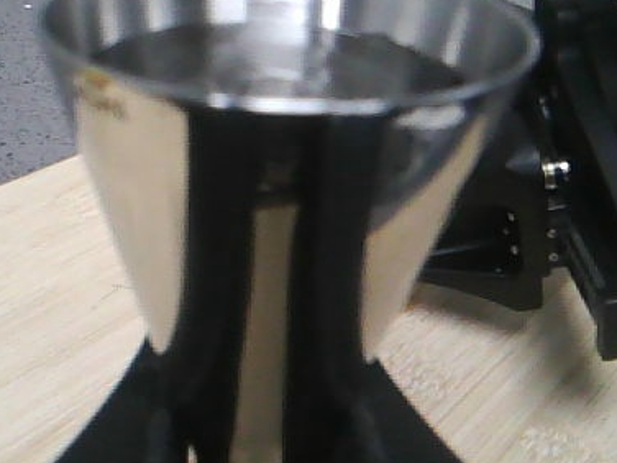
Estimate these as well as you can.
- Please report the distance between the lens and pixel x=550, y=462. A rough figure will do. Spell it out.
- Eight inches
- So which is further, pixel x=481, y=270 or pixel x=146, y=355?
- Pixel x=481, y=270
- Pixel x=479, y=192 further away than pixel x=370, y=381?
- Yes
